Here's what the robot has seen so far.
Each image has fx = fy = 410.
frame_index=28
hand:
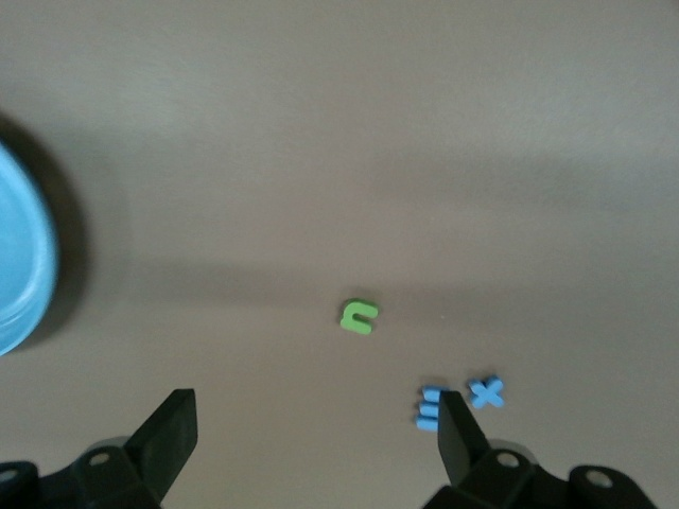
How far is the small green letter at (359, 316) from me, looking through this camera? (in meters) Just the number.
0.313

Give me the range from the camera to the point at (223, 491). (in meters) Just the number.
0.362

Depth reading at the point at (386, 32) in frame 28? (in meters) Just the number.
0.259

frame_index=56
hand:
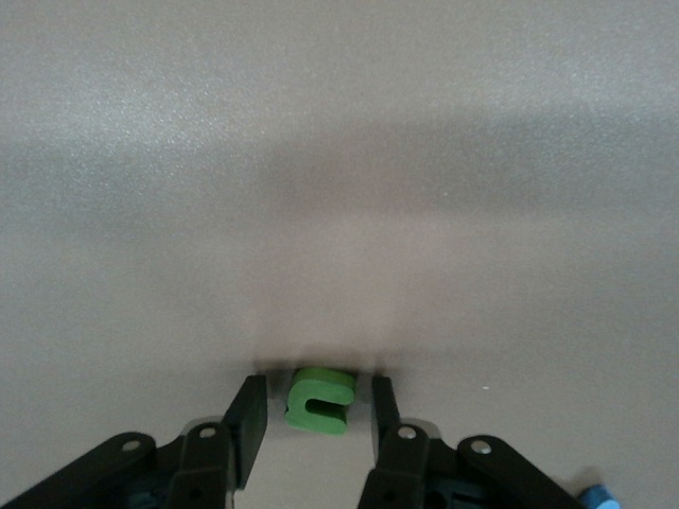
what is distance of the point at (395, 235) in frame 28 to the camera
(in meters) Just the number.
0.295

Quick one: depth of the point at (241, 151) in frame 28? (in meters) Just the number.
0.280

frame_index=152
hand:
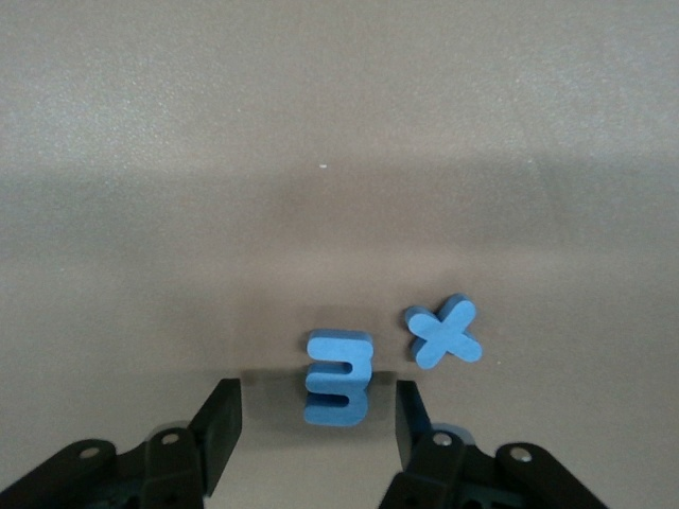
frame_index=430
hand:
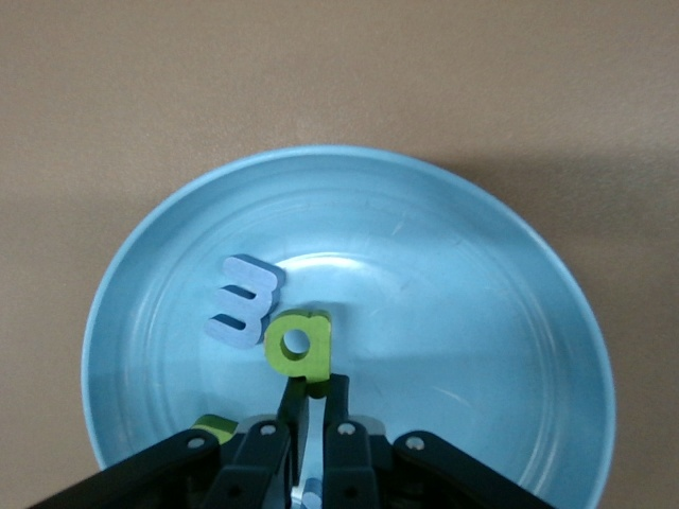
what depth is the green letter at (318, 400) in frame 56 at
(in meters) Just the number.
0.158

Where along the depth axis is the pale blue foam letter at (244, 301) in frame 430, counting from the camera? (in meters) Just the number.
0.166

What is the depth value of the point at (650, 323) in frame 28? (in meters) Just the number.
0.310

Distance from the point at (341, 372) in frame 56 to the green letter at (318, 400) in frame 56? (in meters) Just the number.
0.015

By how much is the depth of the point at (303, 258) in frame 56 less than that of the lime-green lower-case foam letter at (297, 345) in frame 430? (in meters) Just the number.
0.022

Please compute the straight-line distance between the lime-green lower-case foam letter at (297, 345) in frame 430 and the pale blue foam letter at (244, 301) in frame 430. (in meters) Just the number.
0.028

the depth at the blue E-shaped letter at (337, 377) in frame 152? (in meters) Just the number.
0.150

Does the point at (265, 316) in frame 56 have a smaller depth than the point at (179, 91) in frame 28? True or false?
True

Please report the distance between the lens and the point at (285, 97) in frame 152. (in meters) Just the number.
0.134

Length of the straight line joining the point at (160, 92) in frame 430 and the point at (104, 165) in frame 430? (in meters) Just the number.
0.041

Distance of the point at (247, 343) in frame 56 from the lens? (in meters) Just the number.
0.154

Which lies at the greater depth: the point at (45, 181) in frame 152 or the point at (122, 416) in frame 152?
point at (122, 416) in frame 152

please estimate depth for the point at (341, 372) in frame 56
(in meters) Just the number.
0.155

